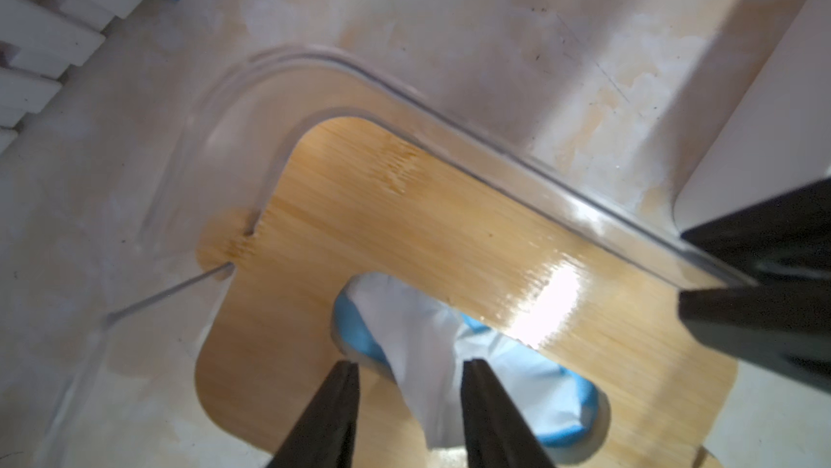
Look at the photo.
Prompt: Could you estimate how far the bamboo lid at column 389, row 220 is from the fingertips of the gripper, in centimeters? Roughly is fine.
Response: It measures 4 centimeters.

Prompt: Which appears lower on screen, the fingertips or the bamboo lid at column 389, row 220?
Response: In the image, the fingertips appear lower than the bamboo lid at column 389, row 220.

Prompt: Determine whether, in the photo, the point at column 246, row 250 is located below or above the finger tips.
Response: In the photo, the point at column 246, row 250 is above the finger tips.

